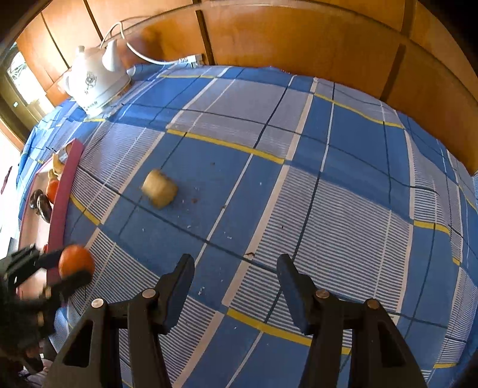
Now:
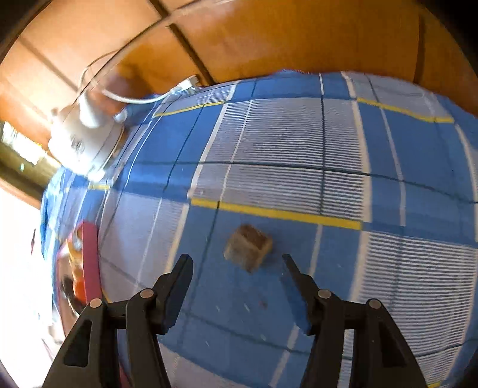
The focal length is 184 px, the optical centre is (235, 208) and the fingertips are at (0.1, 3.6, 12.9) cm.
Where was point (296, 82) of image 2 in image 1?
[273, 75]
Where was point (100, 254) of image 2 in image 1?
[80, 166]
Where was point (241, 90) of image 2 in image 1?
[230, 72]
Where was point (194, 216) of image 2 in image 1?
[165, 139]
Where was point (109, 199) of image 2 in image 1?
[101, 127]
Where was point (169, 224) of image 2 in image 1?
[146, 143]
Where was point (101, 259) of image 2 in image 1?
[79, 170]
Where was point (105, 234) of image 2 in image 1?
[90, 151]
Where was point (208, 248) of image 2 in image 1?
[167, 160]
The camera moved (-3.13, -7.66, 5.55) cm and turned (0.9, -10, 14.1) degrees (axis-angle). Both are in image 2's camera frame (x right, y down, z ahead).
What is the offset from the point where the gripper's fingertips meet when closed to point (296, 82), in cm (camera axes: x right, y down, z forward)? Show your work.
Same point in image 1: (273, 75)
Lens distortion: too large to triangulate
Depth: about 20.1 cm
Right of the camera: about 8.5 cm
Down from the camera: about -17.5 cm
From the fingertips = (right, down, depth) - fingertips = (8.5, -17.5, 20.1) - (0.1, 3.6, 12.9) = (8.4, -21.1, 7.2) cm
Between the fingers? no
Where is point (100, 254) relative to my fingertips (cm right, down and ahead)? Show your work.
Same point in image 1: (80, 166)
Lens distortion: too large to triangulate
Depth: about 21.8 cm
Right of the camera: about -20.4 cm
Down from the camera: about 7.0 cm
From the fingertips = (right, down, depth) - fingertips = (-20.4, 7.0, 21.8) - (0.1, 3.6, 12.9) = (-20.5, 3.4, 8.9) cm
Between the fingers? no
